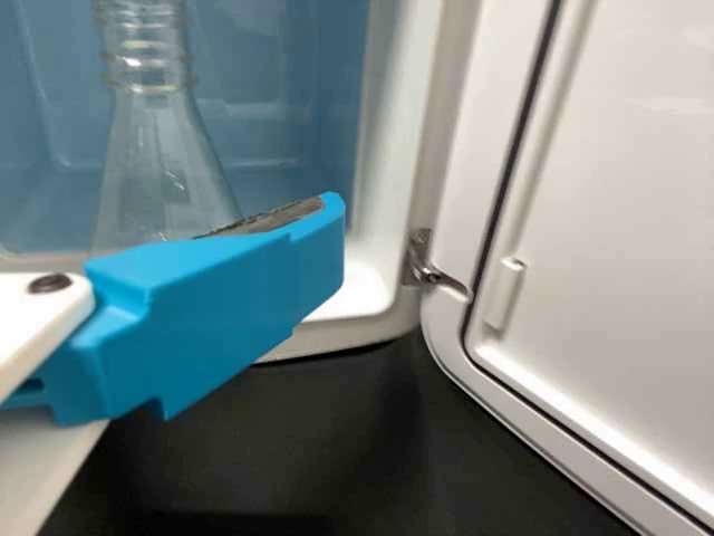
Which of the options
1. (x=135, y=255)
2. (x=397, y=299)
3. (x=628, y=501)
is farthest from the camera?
(x=397, y=299)

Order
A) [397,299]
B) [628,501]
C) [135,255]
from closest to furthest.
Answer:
1. [135,255]
2. [628,501]
3. [397,299]

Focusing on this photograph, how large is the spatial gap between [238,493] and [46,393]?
13.2cm

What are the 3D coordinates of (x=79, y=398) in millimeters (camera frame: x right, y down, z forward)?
(-38, 18, 66)

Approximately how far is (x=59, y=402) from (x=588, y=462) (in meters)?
0.186

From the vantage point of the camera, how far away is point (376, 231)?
25.2 cm

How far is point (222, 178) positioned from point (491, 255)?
0.139 metres

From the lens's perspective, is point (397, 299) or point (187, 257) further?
point (397, 299)

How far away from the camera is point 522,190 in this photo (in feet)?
0.585

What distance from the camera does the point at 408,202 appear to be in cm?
21.2

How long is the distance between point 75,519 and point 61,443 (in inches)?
5.06

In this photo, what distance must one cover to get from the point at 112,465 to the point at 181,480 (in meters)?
0.028

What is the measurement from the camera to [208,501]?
0.576 feet

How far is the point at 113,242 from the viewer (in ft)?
0.761

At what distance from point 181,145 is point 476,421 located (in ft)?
0.606

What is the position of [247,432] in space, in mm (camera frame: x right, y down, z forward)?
(-46, 69, 203)

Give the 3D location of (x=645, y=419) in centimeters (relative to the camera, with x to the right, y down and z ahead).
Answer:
(10.0, 5.3, 17.1)

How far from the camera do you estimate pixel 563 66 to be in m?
0.155

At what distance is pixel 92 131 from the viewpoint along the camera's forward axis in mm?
351

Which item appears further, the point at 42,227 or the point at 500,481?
the point at 42,227

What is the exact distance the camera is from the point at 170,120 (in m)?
0.219

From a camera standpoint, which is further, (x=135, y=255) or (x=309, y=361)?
(x=309, y=361)

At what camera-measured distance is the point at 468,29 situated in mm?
175
